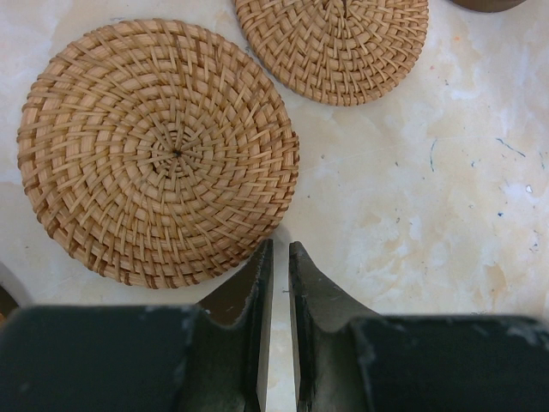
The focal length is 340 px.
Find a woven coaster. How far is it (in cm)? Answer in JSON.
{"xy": [159, 158], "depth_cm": 13.4}
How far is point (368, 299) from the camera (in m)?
0.17
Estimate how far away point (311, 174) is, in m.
0.16
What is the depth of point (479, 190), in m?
0.19
